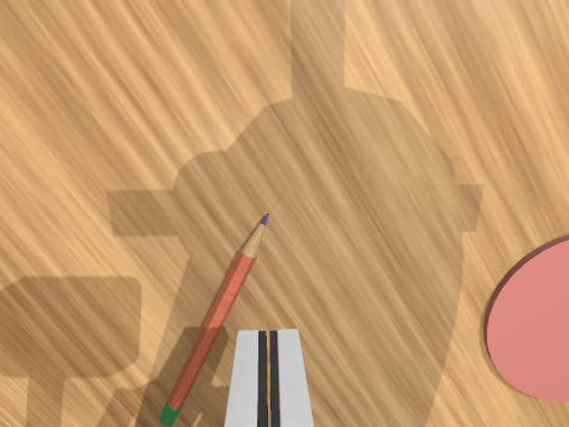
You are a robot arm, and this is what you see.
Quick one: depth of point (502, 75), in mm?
About 170 mm
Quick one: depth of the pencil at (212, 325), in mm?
About 195 mm
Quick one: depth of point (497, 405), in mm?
About 219 mm
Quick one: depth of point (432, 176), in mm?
About 182 mm
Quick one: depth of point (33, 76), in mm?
About 168 mm
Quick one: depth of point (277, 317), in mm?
About 203 mm
